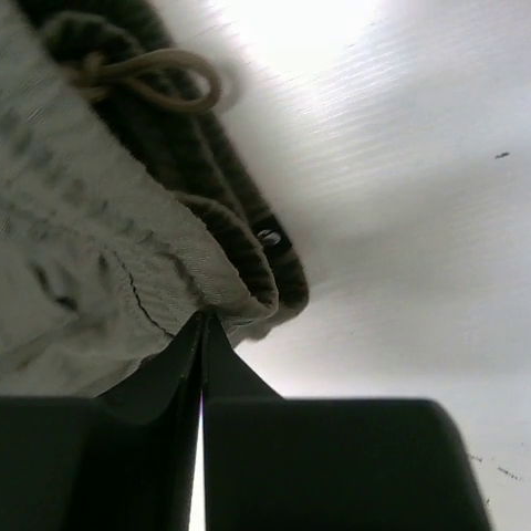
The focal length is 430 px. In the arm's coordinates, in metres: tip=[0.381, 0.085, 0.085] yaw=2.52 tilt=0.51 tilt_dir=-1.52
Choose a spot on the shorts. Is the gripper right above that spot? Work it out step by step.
Shorts: at (34, 221)
Spot straight below the gripper: (228, 284)
Error right in the image ≈ -0.096 m
Error up in the image ≈ 0.011 m
Image right, in the arm's axes = (cos(yaw), sin(yaw)) = (cos(2.52), sin(2.52)) = (-0.813, 0.582)
Image up, in the arm's axes = (-sin(yaw), cos(yaw)) = (-0.582, -0.813)
Move = error right × image right + error up × image up = -0.096 × (-0.813, 0.582) + 0.011 × (-0.582, -0.813) = (0.072, -0.065) m
Goal = tip + move = (0.381, 0.085) + (0.072, -0.065) = (0.453, 0.020) m
Length of the move = √(0.072² + (-0.065)²) = 0.097 m
Lined up (within 0.02 m)? 0.097 ≥ 0.02, so no
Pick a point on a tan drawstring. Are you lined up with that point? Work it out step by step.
Tan drawstring: at (151, 75)
Spot straight below the gripper: (228, 284)
Error right in the image ≈ -0.044 m
Error up in the image ≈ 0.072 m
Image right, in the arm's axes = (cos(yaw), sin(yaw)) = (cos(2.52), sin(2.52)) = (-0.813, 0.582)
Image up, in the arm's axes = (-sin(yaw), cos(yaw)) = (-0.582, -0.813)
Move = error right × image right + error up × image up = -0.044 × (-0.813, 0.582) + 0.072 × (-0.582, -0.813) = (-0.006, -0.084) m
Goal = tip + move = (0.381, 0.085) + (-0.006, -0.084) = (0.375, 0.001) m
Length of the move = √((-0.006)² + (-0.084)²) = 0.084 m
Lined up (within 0.02 m)? 0.084 ≥ 0.02, so no
